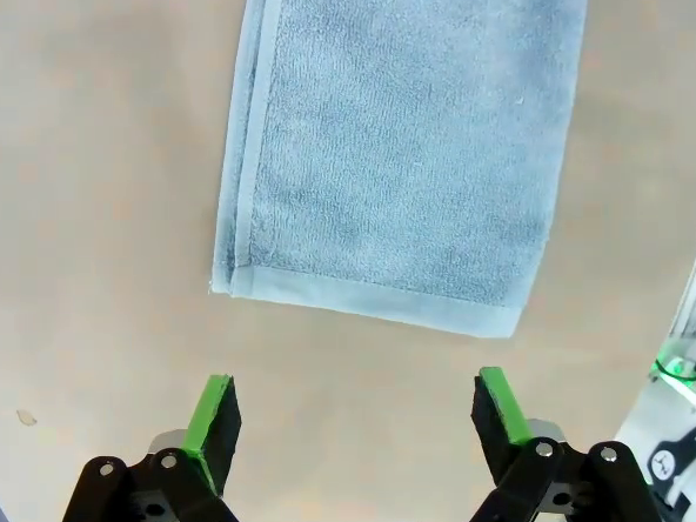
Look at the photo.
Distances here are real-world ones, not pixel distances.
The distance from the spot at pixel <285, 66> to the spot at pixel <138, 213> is 11 centimetres.
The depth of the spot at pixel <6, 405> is 24 centimetres.
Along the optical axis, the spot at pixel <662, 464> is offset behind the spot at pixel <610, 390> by 8 centimetres.
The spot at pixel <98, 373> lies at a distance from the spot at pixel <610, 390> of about 38 centimetres.
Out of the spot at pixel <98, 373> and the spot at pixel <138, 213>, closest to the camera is the spot at pixel <138, 213>.
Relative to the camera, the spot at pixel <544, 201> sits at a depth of 22 centimetres.
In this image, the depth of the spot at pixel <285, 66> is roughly 19 centimetres.
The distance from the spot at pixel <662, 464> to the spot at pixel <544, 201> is 42 centimetres.
